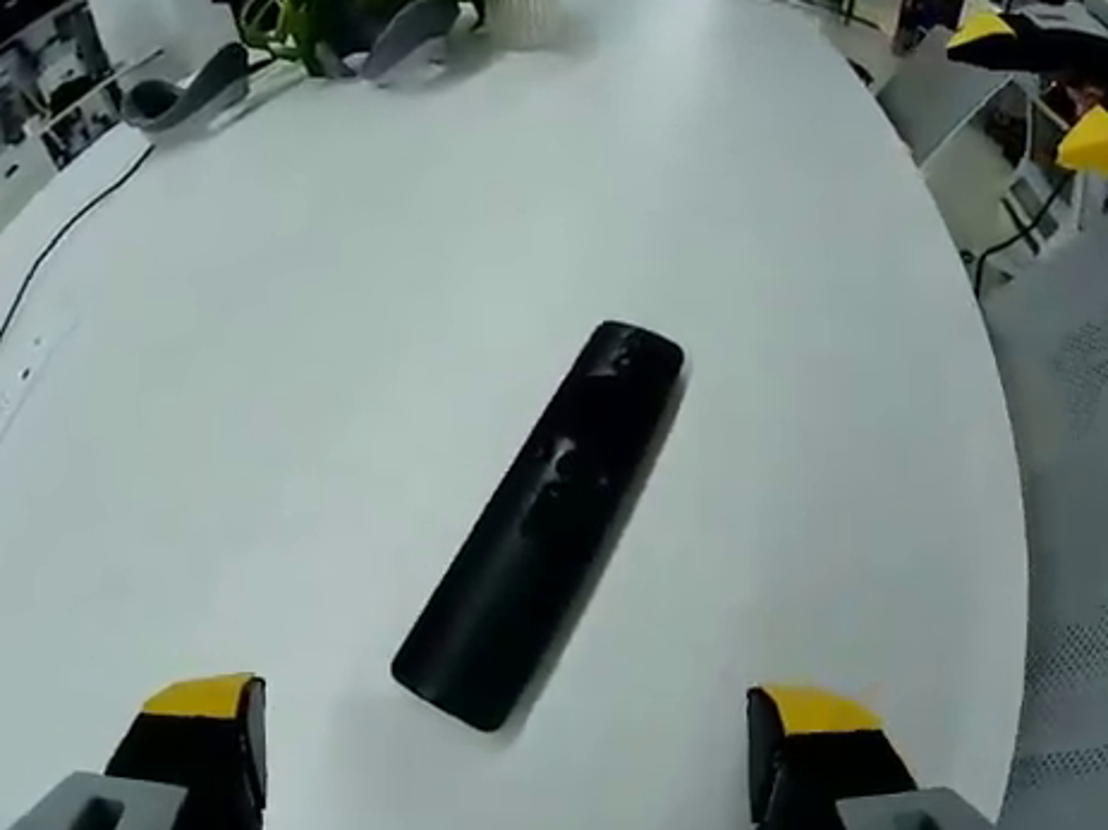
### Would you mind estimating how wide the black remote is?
About 3.7 cm

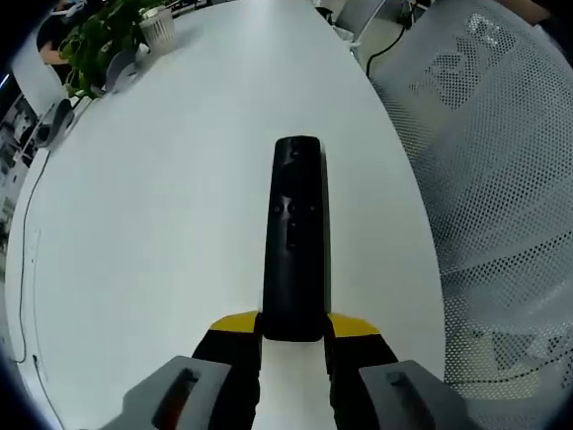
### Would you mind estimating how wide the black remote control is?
About 3.4 cm

